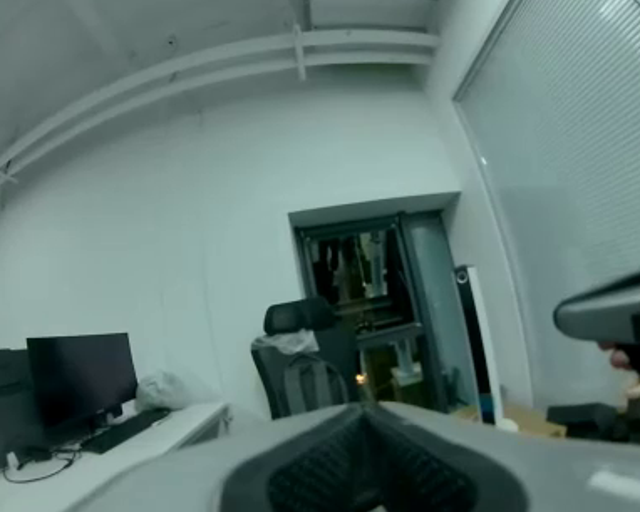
Operator: What distance is the point at 146,255 from the camera at in mm? Just the number.
Robot: 1749
Operator: Under 4000 millimetres from the camera, the point at 461,226? Write 1 for yes and 0 for no.
Robot: 1
Operator: What is the depth value of the point at 572,173 in mm? Just the number.
Robot: 825
